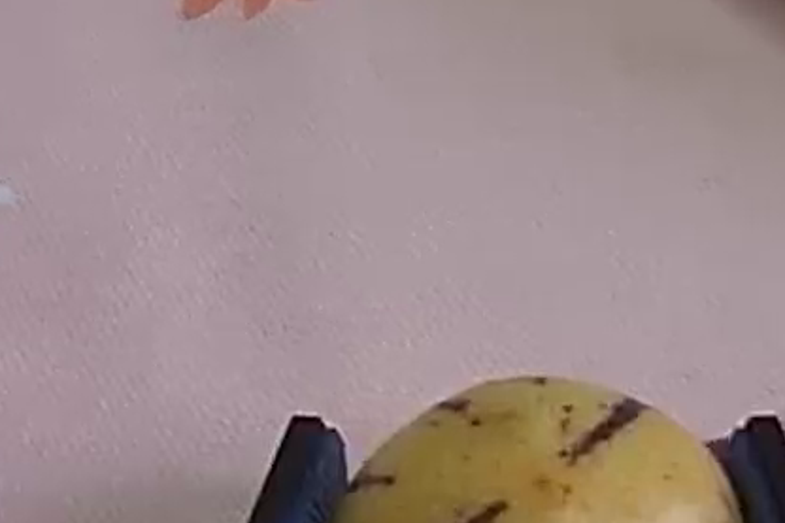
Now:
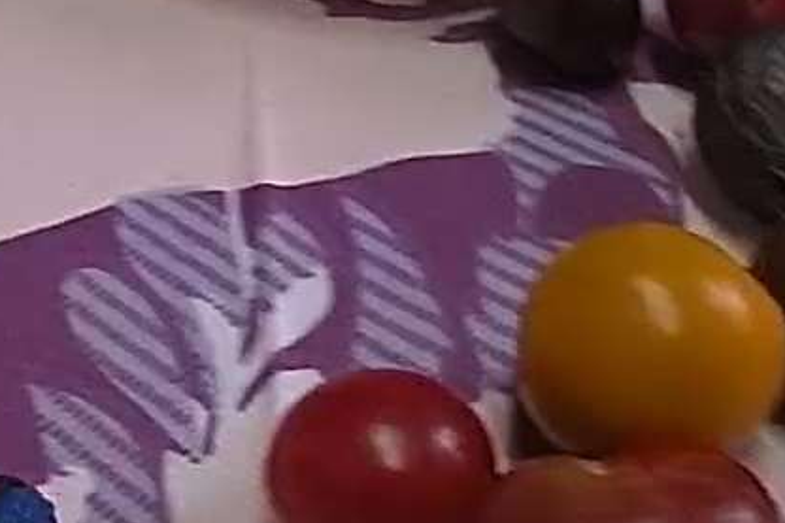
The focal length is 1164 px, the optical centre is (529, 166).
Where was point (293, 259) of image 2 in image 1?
out of view
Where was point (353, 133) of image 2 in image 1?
out of view
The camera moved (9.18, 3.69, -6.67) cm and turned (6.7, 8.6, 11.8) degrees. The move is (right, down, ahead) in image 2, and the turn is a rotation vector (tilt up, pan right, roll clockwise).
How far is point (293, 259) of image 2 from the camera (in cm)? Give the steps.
In image 1: out of view, so can't triangulate
Depth by eye: about 19.9 cm
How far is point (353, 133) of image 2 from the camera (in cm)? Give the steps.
In image 1: out of view, so can't triangulate
Depth by eye: about 22.3 cm
